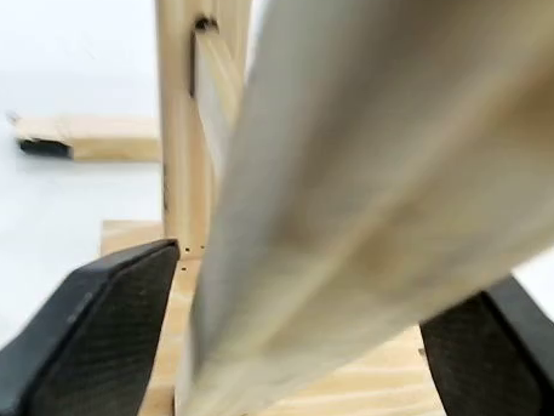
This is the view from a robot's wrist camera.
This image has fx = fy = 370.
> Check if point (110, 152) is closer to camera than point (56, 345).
no
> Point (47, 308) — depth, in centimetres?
6.6
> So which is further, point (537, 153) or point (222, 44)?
point (222, 44)
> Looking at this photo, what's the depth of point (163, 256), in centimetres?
8.9
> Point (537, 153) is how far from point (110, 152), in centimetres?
28.4
